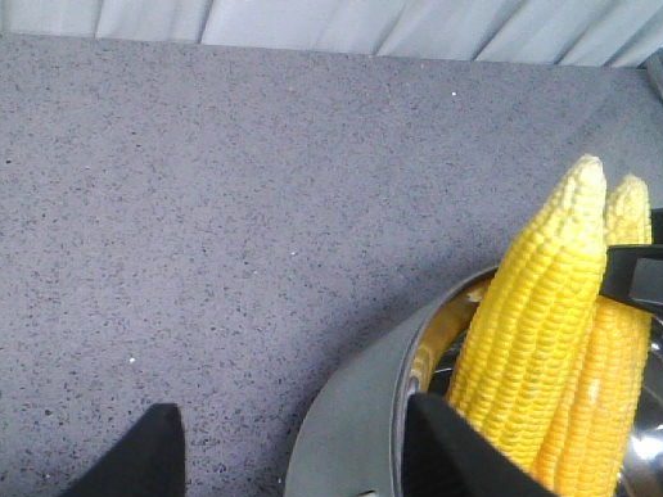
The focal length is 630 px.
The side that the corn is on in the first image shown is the right.
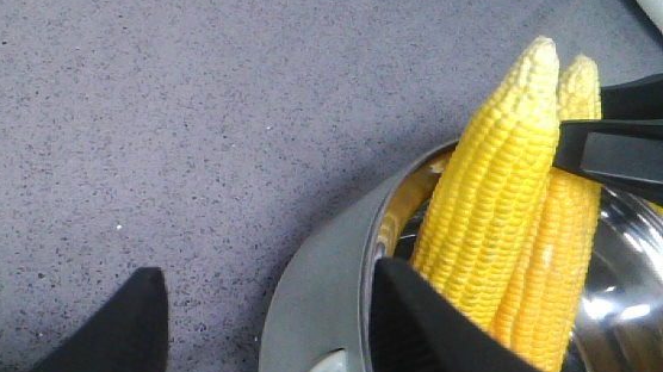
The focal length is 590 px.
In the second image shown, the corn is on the right.
